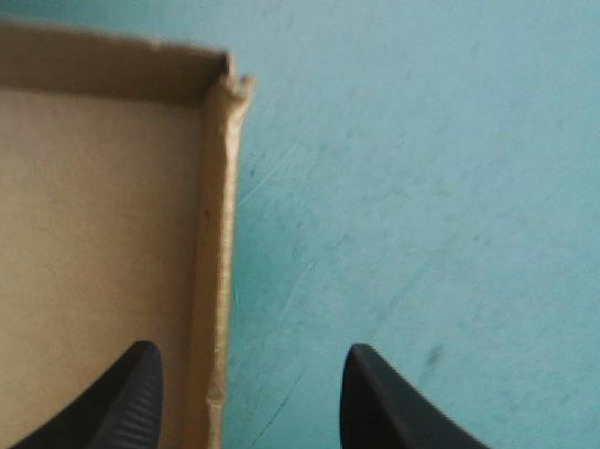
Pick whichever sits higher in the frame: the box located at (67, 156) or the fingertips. The box located at (67, 156) is higher in the frame.
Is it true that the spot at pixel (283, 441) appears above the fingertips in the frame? No.
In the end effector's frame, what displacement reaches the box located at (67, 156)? 2.9 inches to the left, 1.1 inches up and 4.5 inches forward, gripper frame.
